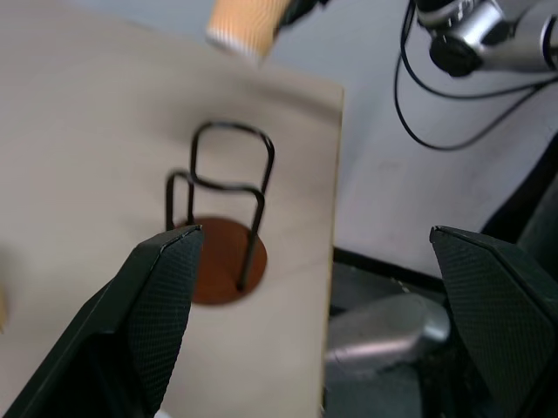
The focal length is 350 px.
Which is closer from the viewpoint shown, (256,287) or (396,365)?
(256,287)

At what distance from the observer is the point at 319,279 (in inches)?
13.63

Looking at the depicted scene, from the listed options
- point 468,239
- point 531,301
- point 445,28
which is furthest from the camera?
point 445,28

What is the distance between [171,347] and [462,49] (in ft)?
1.507

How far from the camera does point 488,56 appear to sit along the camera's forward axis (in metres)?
0.399

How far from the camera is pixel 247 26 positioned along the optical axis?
29.2 cm

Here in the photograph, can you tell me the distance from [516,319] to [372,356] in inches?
17.54

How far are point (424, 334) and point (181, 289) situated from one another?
445 mm

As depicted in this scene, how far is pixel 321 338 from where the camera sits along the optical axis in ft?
0.991

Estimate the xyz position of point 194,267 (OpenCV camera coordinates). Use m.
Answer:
(-0.024, 0.017, 0.098)

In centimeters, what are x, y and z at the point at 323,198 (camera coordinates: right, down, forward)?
(5.5, -1.3, 43.6)

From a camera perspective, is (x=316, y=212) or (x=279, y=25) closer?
(x=279, y=25)

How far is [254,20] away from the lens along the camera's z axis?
0.293 m

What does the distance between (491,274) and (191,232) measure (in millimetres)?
75

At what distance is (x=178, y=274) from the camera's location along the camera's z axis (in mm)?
84

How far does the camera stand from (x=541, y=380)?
6.2 centimetres

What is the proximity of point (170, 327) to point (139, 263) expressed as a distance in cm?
1.7

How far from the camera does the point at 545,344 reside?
61 millimetres

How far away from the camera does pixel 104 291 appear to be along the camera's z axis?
67mm

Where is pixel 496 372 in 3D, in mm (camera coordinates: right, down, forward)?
(46, 35, 72)

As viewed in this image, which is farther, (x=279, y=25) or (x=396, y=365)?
(x=396, y=365)

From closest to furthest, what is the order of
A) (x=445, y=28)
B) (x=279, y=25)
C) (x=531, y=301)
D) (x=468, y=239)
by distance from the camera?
(x=531, y=301)
(x=468, y=239)
(x=279, y=25)
(x=445, y=28)
